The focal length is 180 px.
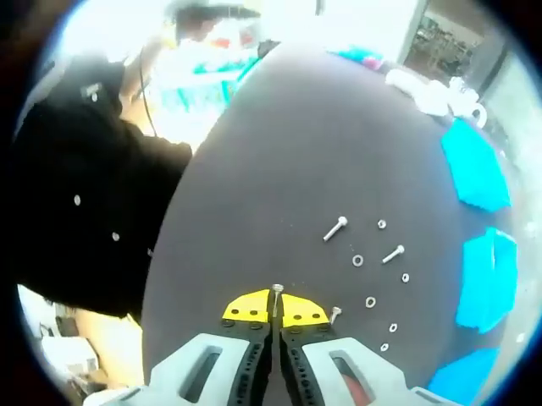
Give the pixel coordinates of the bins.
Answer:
(474, 173)

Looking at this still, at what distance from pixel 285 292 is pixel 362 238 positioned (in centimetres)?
7.9

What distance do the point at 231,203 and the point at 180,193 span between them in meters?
0.06

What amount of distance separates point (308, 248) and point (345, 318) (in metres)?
0.07

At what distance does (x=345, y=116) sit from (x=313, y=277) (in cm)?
18.9

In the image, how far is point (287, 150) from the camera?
0.570ft

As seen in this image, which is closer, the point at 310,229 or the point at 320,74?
the point at 310,229

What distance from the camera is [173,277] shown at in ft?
0.43

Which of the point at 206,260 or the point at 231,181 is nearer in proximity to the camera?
the point at 206,260

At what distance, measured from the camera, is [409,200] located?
6.09 inches

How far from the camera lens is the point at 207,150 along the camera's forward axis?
0.18 meters

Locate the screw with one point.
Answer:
(276, 295)

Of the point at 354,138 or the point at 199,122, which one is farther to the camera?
the point at 199,122

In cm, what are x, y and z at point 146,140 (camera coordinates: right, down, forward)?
(-26.7, -13.6, 26.4)

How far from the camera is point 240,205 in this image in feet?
0.51

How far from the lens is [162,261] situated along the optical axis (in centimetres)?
13.7

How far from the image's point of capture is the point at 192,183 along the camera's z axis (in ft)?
0.54

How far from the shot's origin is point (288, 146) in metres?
0.17

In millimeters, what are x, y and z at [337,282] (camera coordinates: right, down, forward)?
(46, 59, 131)
